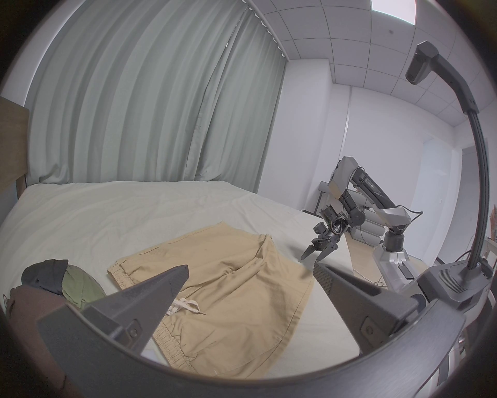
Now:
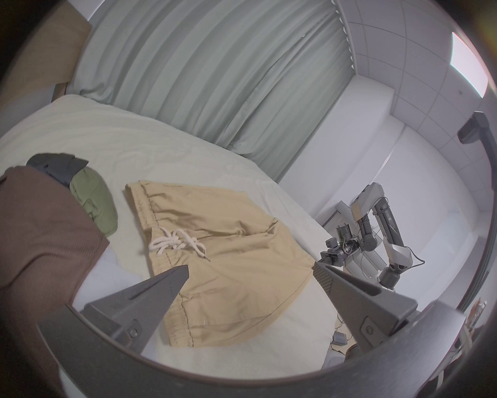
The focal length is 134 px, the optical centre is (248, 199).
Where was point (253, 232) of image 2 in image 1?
[241, 264]
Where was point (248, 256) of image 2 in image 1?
[244, 291]
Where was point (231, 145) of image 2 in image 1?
[198, 175]
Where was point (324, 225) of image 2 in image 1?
[316, 209]
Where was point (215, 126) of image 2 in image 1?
[176, 164]
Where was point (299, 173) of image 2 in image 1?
[272, 173]
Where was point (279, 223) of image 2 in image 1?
[266, 240]
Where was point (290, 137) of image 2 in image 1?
[250, 144]
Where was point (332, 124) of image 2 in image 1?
[284, 116]
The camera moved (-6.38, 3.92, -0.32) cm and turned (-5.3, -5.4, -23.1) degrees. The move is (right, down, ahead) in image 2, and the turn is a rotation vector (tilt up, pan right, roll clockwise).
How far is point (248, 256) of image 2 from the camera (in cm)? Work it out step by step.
Match in image 1: (244, 291)
Lens distortion: too large to triangulate
Depth by eye ~ 30.9 cm
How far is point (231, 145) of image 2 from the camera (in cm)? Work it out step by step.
Match in image 1: (198, 175)
Lens distortion: small
Corrected for the turn = (198, 175) rotated by (5.3, 5.4, 23.1) degrees = (226, 148)
Disparity in x = 226 - 231 = -5 px, too small to triangulate
Depth by eye ~ 142.7 cm
